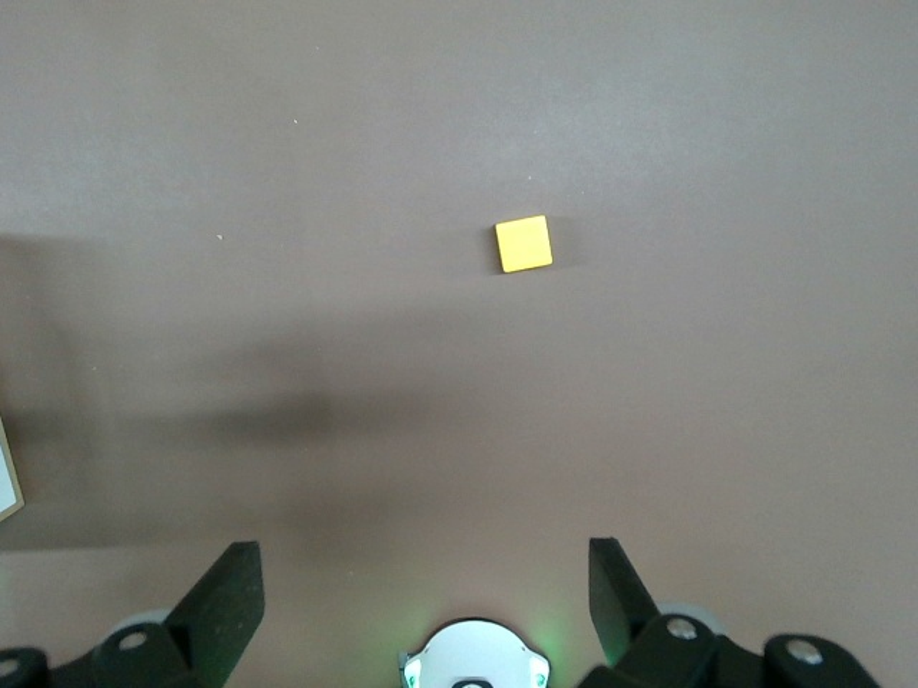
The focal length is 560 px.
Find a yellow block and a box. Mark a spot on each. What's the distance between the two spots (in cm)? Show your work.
Yellow block: at (524, 244), depth ≈ 55.8 cm
Box: at (10, 498), depth ≈ 64.4 cm
Difference in the image plane ≈ 65.4 cm
Depth difference = 64.4 - 55.8 = 8.6 cm
Total distance = √(difference in the image plane² + depth difference²) = √(65.4² + 8.6²) = 66.0 cm
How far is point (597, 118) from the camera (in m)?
0.566
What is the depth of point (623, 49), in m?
0.549
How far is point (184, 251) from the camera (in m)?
0.616
